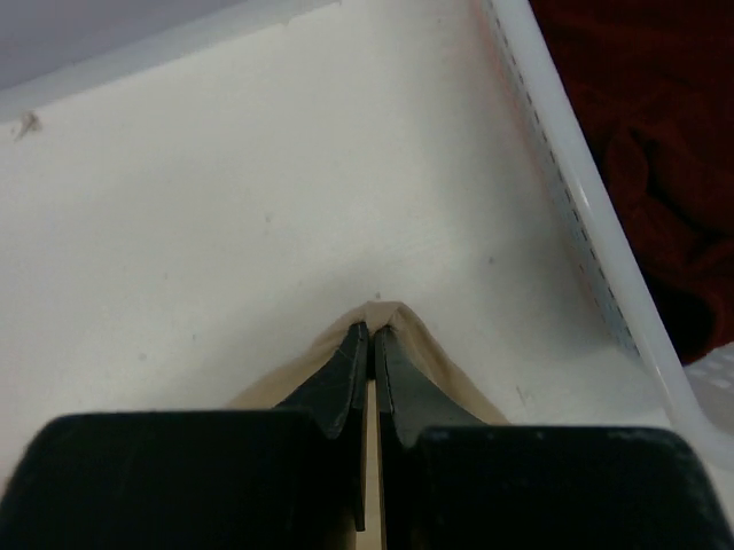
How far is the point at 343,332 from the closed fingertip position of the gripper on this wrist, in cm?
12.8

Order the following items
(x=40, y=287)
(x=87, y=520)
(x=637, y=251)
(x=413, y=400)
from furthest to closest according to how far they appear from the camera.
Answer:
(x=40, y=287) > (x=637, y=251) > (x=413, y=400) > (x=87, y=520)

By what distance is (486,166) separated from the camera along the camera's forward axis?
0.938ft

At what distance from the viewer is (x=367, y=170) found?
0.926 ft

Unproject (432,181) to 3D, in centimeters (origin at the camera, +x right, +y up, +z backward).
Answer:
(3.6, 6.3, -28.4)

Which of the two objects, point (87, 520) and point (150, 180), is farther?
point (150, 180)

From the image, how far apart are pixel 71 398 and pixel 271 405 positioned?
12.1cm

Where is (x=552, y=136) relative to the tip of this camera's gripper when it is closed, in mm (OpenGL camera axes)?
(72, 77, -32)

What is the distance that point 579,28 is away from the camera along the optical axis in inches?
8.58

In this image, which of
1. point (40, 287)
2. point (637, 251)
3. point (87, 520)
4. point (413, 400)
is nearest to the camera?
point (87, 520)

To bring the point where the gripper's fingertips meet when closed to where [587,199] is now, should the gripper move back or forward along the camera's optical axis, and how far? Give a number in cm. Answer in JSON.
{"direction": "forward", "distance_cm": 3.0}

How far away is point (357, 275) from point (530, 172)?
0.422 feet

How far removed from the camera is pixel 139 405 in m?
0.271

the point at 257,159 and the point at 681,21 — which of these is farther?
the point at 257,159

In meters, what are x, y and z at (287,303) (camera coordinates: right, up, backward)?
(-0.055, -0.013, -0.277)

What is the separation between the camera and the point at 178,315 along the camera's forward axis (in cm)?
27.4

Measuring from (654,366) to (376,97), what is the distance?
214mm

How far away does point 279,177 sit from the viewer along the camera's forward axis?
280mm

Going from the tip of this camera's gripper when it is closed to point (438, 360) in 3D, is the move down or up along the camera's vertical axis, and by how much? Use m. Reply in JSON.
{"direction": "down", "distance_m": 0.030}

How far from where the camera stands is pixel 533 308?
0.284 metres

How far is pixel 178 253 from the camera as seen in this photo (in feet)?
0.903

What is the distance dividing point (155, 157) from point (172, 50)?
7.0 cm

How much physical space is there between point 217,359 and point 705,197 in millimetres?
274

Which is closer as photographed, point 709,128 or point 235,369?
point 709,128

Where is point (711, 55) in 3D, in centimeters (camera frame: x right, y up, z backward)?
(16.3, 11.1, -21.7)

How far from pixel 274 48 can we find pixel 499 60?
13.9cm

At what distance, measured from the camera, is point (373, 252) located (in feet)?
0.921
